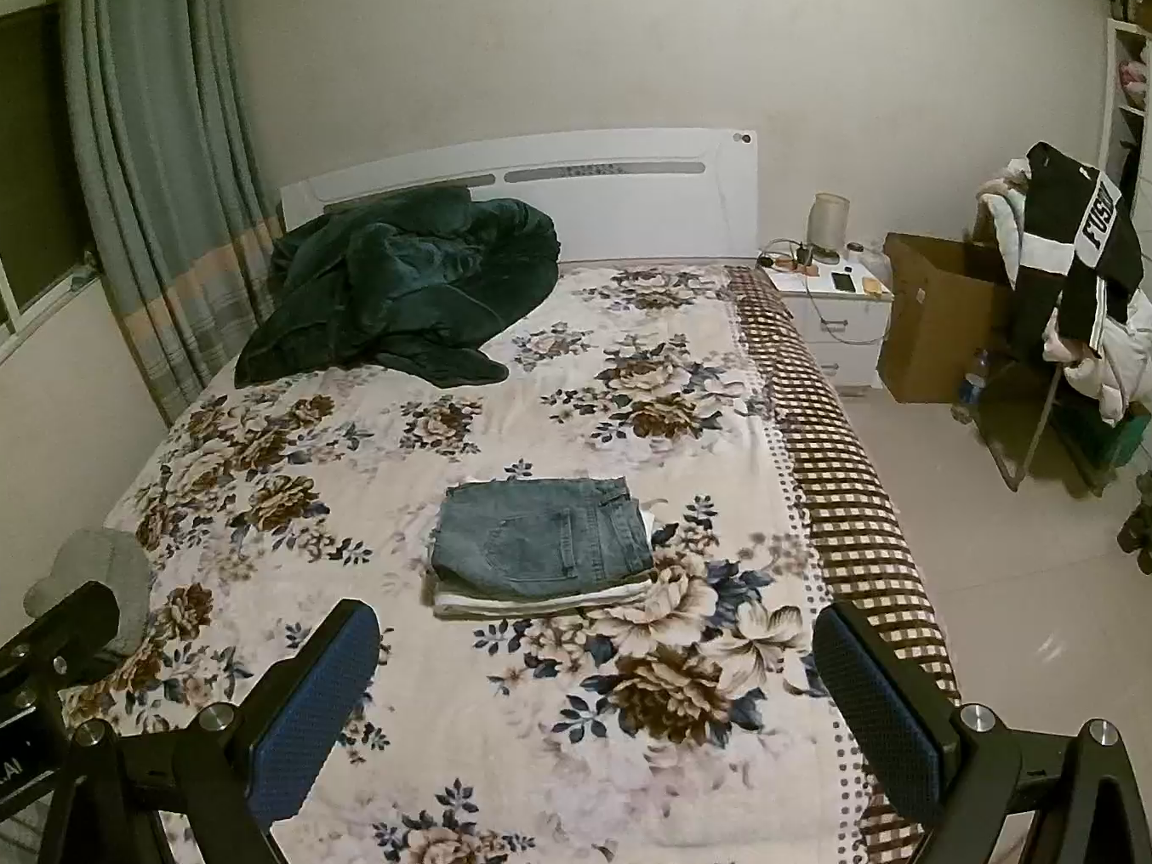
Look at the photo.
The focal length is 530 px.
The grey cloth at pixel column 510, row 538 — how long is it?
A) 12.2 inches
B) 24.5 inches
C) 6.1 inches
A) 12.2 inches

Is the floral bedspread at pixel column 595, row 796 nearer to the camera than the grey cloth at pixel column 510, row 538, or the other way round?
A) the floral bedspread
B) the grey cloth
A) the floral bedspread

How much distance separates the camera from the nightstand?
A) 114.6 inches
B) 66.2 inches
B) 66.2 inches

